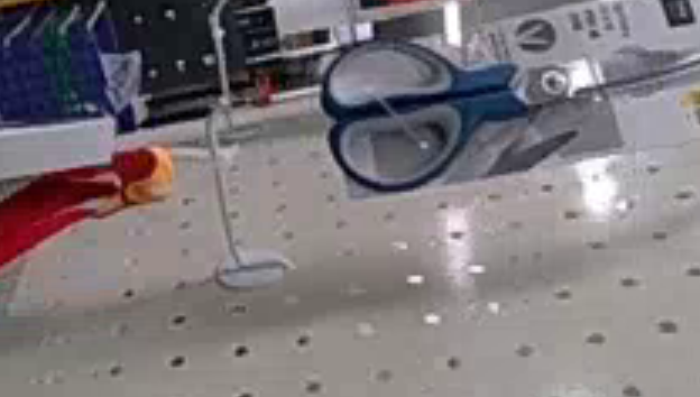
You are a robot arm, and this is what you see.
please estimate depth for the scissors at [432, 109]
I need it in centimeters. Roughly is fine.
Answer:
33 centimeters.
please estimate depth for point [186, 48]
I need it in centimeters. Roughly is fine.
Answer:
323 centimeters.
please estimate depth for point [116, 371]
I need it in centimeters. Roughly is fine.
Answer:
33 centimeters.
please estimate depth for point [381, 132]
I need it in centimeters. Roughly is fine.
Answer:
33 centimeters.
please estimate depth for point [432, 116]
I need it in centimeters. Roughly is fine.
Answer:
33 centimeters.
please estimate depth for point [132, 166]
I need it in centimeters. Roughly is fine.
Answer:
33 centimeters.
